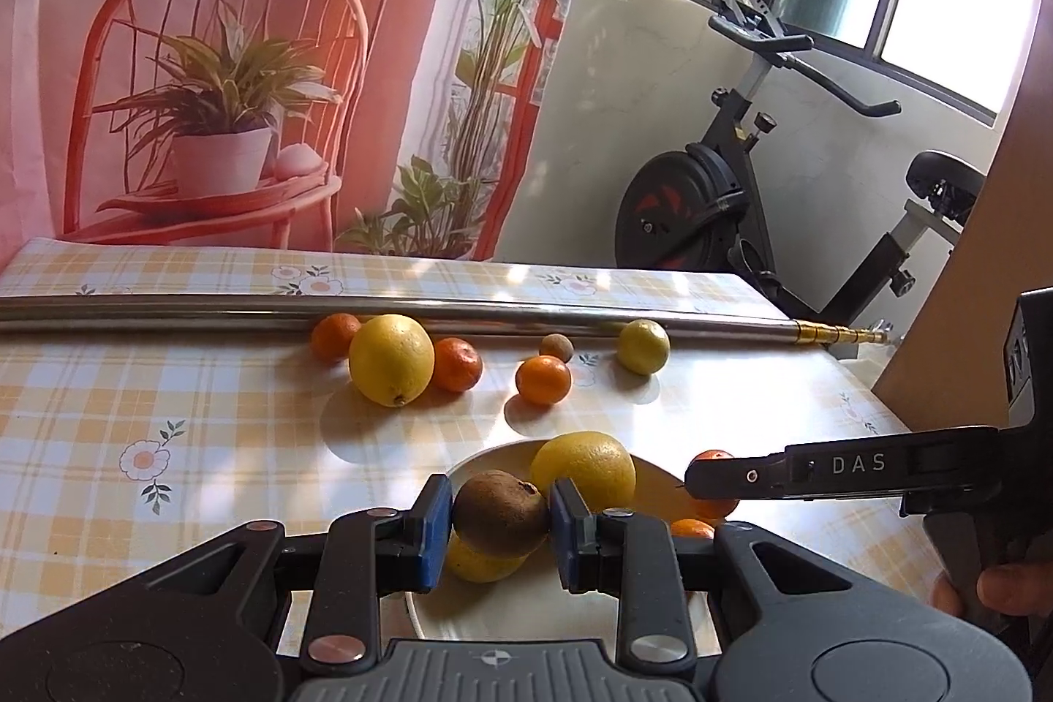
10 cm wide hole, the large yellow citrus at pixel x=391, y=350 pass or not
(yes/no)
yes
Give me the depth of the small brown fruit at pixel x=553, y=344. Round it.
43 cm
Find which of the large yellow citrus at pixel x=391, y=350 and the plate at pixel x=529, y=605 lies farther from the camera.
the large yellow citrus
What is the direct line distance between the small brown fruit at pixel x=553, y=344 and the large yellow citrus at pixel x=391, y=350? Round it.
15 cm
